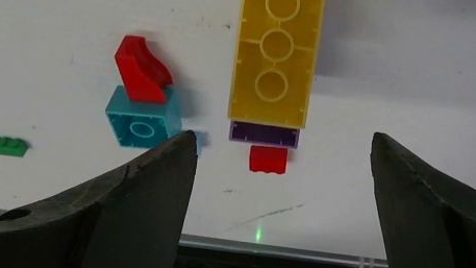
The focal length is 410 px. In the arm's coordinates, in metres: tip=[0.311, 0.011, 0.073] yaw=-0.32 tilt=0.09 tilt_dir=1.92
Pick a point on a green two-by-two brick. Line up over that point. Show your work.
Green two-by-two brick: pixel (4, 146)
Going straight down, the gripper lands at: (286, 98)
Error right in the picture ≈ -0.195 m
Error up in the picture ≈ -0.099 m
Picture right, in the arm's axes = (cos(yaw), sin(yaw)) = (cos(-0.32), sin(-0.32)) = (0.949, -0.315)
Picture up, in the arm's axes = (-sin(yaw), cos(yaw)) = (0.315, 0.949)
Move = error right * picture right + error up * picture up = -0.195 * (0.949, -0.315) + (-0.099) * (0.315, 0.949) = (-0.216, -0.033) m
Goal = tip + move = (0.311, 0.011) + (-0.216, -0.033) = (0.095, -0.022) m
Distance to move = sqrt((-0.216)^2 + (-0.033)^2) = 0.219 m
Lined up before the move (within 0.02 m)? 0.219 >= 0.02, so no
